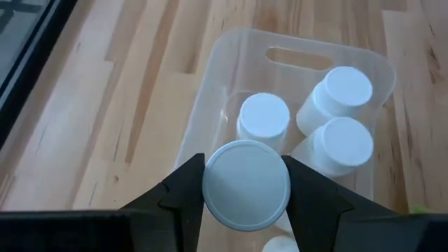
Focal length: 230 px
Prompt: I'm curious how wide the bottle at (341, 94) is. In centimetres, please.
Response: 3.5 cm.

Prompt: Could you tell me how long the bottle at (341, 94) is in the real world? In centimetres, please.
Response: 7.3 cm.

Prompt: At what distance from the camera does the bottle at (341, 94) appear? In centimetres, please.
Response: 16.7 cm.

